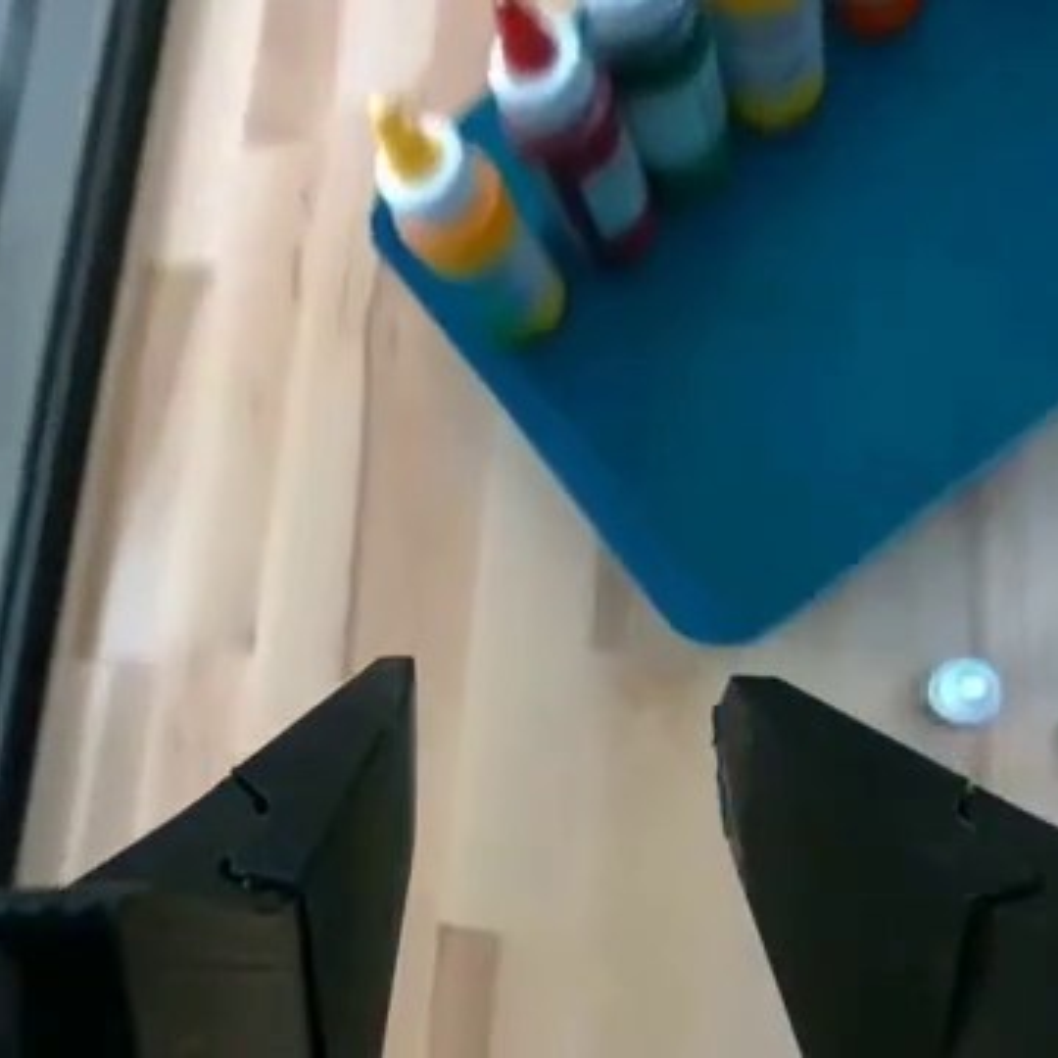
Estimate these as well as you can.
What's the minimum gripper opening that fits around the yellow-topped bottle at pixel (465, 233)? Tell me briefly. -> It measures about 33 millimetres.
How far does the yellow-topped bottle at pixel (465, 233) sit from the tray at pixel (1053, 160)? Tell me briefly. -> approx 189 millimetres
In this picture, how far from the camera is the yellow-topped bottle at pixel (465, 233)? Tell me briefly. -> Roughly 275 millimetres from the viewpoint.
